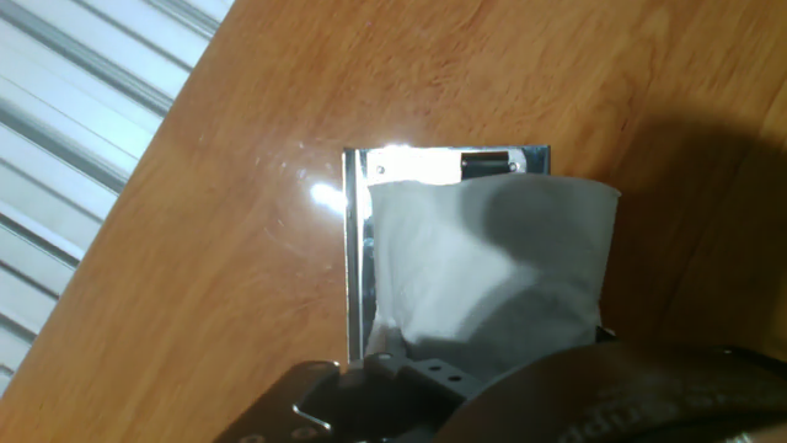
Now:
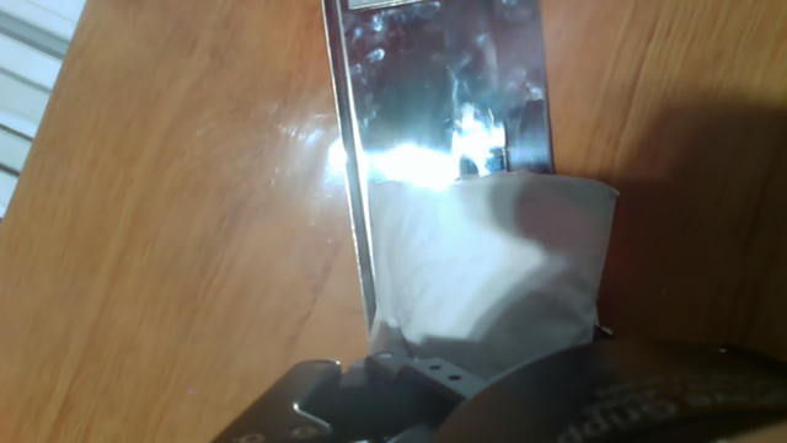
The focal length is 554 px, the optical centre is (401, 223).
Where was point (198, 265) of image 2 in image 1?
[226, 411]
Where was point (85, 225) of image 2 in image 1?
[119, 358]
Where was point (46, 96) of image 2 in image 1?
[98, 226]
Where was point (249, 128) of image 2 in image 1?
[296, 285]
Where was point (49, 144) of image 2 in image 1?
[95, 273]
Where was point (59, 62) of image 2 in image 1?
[117, 194]
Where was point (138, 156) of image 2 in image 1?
[182, 298]
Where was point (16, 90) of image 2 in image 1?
[68, 215]
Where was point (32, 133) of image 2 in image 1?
[79, 260]
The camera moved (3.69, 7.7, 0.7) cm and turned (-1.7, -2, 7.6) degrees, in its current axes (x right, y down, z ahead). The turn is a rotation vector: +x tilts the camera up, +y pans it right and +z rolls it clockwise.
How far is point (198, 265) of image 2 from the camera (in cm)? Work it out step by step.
In image 1: (226, 411)
Lens distortion: small
Corrected for the turn = (226, 411) rotated by (1.7, 2, -7.6) degrees = (273, 411)
Parallax in y = 411 - 265 = 146 px
Pixels from centre = 411 - 223 = 188 px
Depth = (focal length · move down - pixels from centre · move ahead) / parallax = (554 · 7.7 - 188 · 0.7) / 146 = (4265.8 - 131.6) / 146 = 4134.2 / 146 = 28.3 cm
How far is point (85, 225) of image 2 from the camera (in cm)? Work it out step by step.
In image 1: (119, 358)
Lens distortion: small
Corrected for the turn = (119, 358) rotated by (1.7, 2, -7.6) degrees = (164, 373)
Parallax in y = 373 - 225 = 148 px
Pixels from centre = 373 - 223 = 150 px
Depth = (focal length · move down - pixels from centre · move ahead) / parallax = (554 · 7.7 - 150 · 0.7) / 148 = (4265.8 - 105) / 148 = 4160.8 / 148 = 28.1 cm
